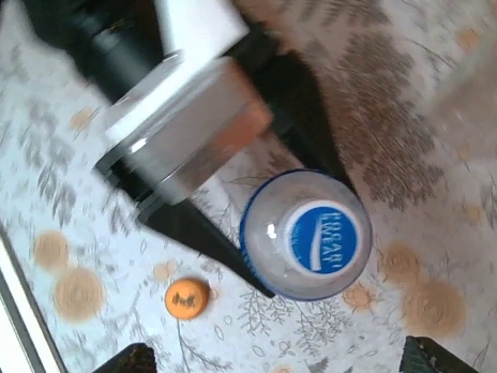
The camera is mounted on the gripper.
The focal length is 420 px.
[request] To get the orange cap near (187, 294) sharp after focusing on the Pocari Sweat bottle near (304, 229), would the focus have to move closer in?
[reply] No.
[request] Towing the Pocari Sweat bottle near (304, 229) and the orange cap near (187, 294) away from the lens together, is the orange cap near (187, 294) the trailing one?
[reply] No.
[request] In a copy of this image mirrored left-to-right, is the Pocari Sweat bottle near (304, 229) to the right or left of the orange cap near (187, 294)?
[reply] Left.
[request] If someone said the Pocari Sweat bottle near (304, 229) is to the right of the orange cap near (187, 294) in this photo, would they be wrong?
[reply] No.
